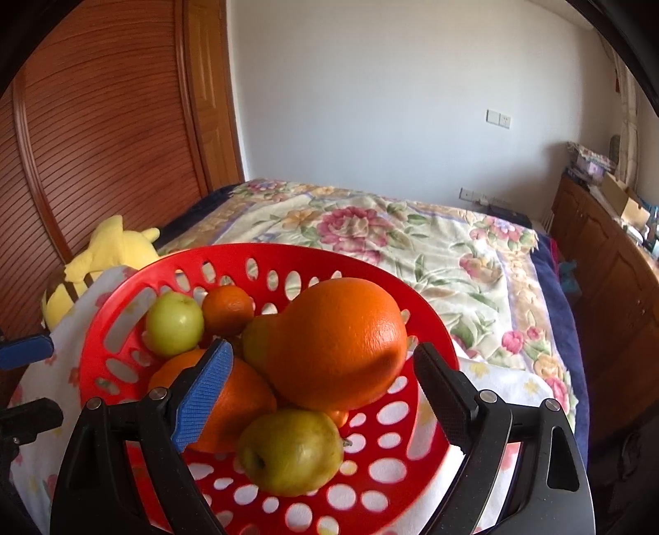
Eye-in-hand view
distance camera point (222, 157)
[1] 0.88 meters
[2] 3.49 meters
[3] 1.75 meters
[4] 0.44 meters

3

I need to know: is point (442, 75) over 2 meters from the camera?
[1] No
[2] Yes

1

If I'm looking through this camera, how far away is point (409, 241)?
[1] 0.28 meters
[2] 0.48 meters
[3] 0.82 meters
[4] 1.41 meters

3

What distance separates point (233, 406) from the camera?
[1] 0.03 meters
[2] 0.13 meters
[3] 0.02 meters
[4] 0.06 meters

2

